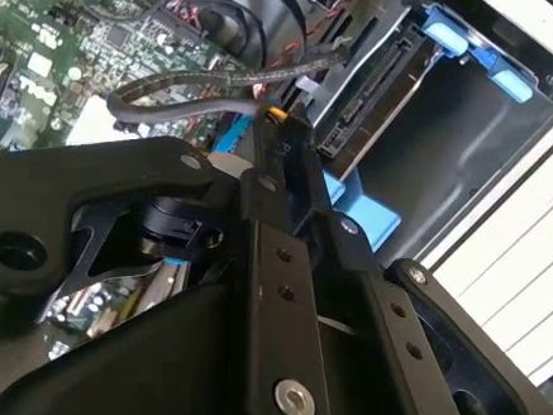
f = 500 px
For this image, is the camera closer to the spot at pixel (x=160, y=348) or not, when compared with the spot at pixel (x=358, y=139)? Yep.
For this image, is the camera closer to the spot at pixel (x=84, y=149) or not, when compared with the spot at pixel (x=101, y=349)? Nope.
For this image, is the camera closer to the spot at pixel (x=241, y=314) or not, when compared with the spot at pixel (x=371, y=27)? Yep.
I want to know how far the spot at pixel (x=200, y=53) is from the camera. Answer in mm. Around 317 mm.
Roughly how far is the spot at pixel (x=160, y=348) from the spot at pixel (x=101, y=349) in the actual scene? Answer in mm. Around 9 mm.
